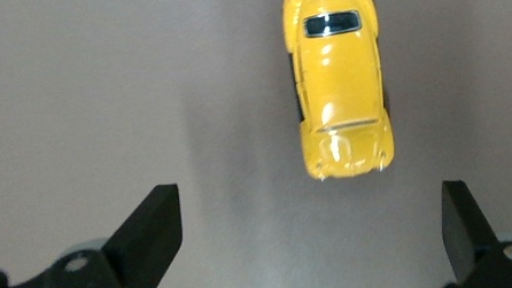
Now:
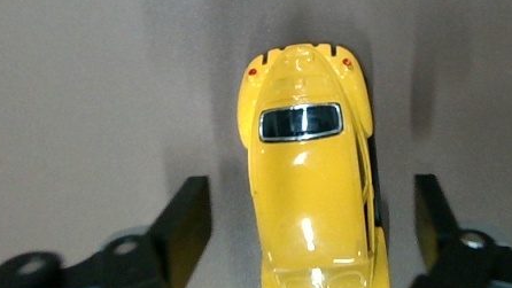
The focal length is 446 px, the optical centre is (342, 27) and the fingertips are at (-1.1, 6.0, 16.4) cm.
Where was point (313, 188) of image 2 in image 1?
[341, 68]
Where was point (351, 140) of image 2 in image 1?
[367, 34]
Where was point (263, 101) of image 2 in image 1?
[304, 12]
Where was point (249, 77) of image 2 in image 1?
out of view
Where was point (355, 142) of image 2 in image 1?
[369, 36]
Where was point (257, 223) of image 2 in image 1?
[298, 100]
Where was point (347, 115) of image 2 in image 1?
[362, 18]
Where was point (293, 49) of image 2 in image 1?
out of view
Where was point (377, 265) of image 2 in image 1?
[385, 126]
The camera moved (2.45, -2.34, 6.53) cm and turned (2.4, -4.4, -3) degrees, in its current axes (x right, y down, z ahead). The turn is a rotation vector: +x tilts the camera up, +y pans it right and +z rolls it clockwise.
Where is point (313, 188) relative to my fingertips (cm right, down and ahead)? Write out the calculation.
Same point in image 1: (341, 68)
Lens distortion: small
With the camera's turn undone = (341, 68) rotated by (-2.4, 4.4, 3) degrees = (373, 88)
Disparity in y = 88 - 188 = -100 px
Pixels from centre = 88 - 27 = 61 px
Depth = (focal length × move down - pixels from centre × move ahead) / disparity = (446 × (-2.34) - 61 × 6.53) / (-100) = (-1043.64 - 398.33) / (-100) = -1441.97 / (-100) = 14.4 cm
Right of the camera = (x - centre x) × depth / focal length = (313 - 342) × 14.4 / 446 = -0.9 cm
Down from the camera = (y - centre y) × depth / focal length = (188 - 27) × 14.4 / 446 = 5.2 cm
From the fingertips = (right, down, depth) - fingertips = (-0.9, 5.2, 14.4) - (-1.1, 6.0, 16.4) = (0.2, -0.8, -2.0) cm
Between the fingers? yes
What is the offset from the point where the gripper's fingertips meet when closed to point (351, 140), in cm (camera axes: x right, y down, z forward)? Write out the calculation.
Same point in image 1: (367, 34)
Lens distortion: small
With the camera's turn undone = (367, 34) rotated by (-2.4, 4.4, 3) degrees = (401, 55)
Disparity in y = 55 - 140 = -85 px
Pixels from centre = 55 - 27 = 28 px
Depth = (focal length × move down - pixels from centre × move ahead) / disparity = (446 × (-2.34) - 28 × 6.53) / (-85) = (-1043.64 - 182.84) / (-85) = -1226.48 / (-85) = 14.4 cm
Right of the camera = (x - centre x) × depth / focal length = (351 - 342) × 14.4 / 446 = 0.3 cm
Down from the camera = (y - centre y) × depth / focal length = (140 - 27) × 14.4 / 446 = 3.6 cm
From the fingertips = (right, down, depth) - fingertips = (0.3, 3.6, 14.4) - (-1.1, 6.0, 16.4) = (1.4, -2.4, -2.0) cm
Between the fingers? no
